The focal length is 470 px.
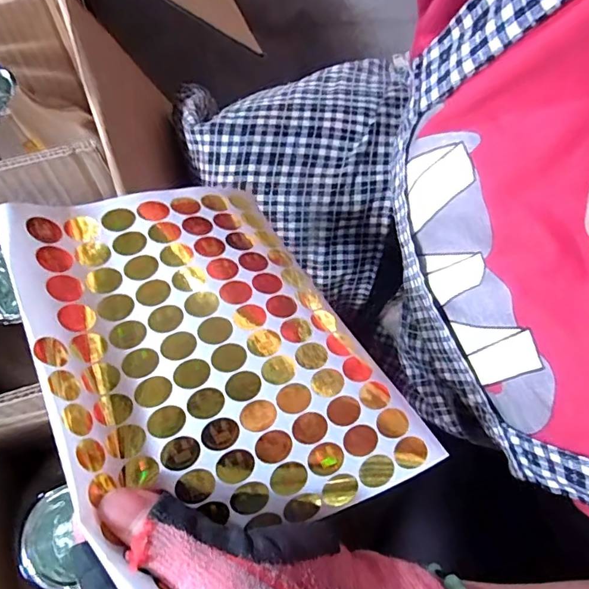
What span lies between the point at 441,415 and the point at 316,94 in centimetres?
24.1

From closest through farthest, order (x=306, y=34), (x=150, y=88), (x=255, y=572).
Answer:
(x=255, y=572), (x=150, y=88), (x=306, y=34)

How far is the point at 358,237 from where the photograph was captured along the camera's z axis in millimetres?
347

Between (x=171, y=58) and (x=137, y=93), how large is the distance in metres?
0.46

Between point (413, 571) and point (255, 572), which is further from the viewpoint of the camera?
point (413, 571)

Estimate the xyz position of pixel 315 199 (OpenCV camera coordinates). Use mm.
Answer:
(13, -63, 325)

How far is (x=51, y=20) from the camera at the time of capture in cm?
36.2

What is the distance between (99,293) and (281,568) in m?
0.12

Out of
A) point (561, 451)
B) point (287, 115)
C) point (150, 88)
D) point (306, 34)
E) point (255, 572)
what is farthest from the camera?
point (306, 34)

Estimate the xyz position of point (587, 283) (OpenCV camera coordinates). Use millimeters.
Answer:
(116, -3, 197)

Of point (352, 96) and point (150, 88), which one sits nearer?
point (352, 96)

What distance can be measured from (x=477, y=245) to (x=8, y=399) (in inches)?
9.69

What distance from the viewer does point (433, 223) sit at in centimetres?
24.6

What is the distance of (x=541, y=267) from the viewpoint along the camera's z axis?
0.680 feet

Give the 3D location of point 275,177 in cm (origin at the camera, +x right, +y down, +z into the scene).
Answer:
(-1.4, -7.7, 32.3)

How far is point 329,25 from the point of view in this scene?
0.86 meters

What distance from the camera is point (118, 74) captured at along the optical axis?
39.4cm

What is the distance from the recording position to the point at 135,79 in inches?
15.94

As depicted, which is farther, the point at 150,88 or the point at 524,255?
the point at 150,88

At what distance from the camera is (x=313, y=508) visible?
0.18 metres

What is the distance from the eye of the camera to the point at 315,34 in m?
0.86

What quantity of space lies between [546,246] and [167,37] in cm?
76.7

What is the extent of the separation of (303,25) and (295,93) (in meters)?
0.60
